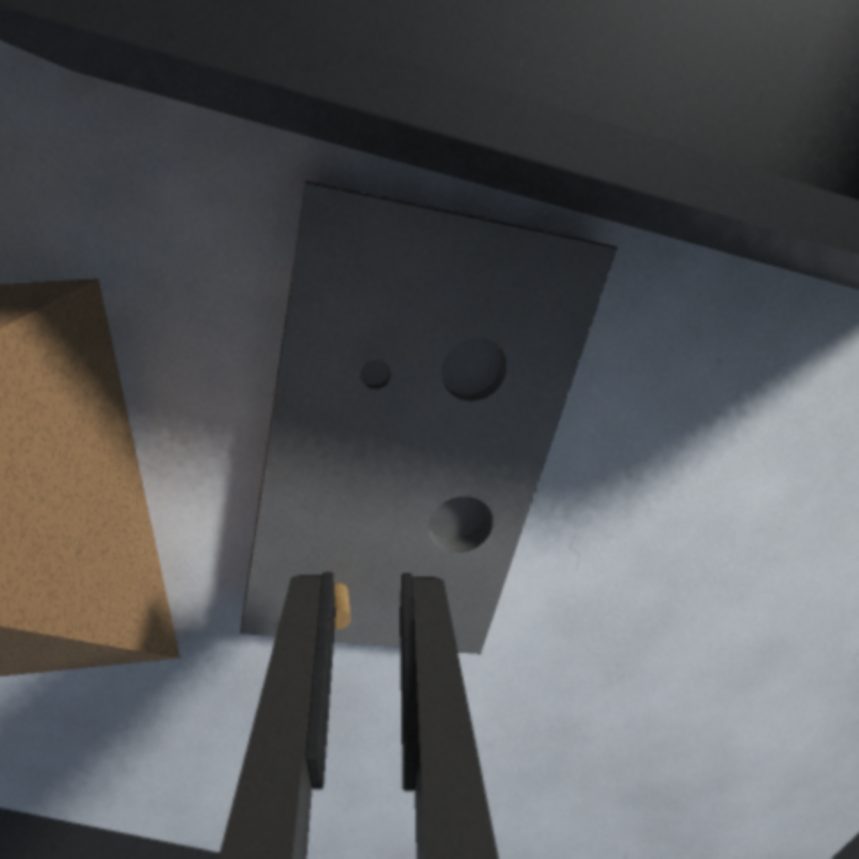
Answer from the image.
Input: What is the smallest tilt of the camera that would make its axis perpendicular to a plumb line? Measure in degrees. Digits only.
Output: 65
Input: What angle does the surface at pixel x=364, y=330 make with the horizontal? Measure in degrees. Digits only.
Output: 0
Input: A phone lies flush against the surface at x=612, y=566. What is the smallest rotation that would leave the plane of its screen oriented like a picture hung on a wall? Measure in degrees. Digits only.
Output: 90
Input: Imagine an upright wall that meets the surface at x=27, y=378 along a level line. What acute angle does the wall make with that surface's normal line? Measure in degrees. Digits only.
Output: 90
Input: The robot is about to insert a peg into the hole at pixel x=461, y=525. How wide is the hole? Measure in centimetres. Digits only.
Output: 2
